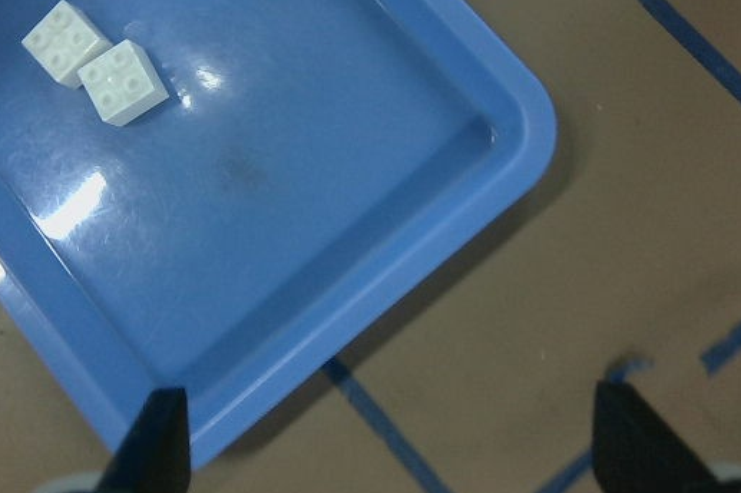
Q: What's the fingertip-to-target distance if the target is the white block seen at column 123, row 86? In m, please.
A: 0.236 m.
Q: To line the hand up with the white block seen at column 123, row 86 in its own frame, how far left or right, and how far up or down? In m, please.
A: Left by 0.122 m, up by 0.074 m.
